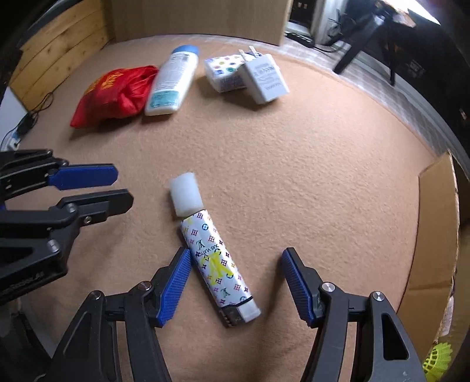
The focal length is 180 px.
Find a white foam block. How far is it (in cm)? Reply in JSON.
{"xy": [186, 194], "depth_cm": 12.6}
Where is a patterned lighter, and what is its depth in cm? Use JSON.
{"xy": [216, 260], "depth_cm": 10.9}
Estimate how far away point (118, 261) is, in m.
0.120
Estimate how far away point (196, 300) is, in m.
0.113
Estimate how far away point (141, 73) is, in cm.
15.1
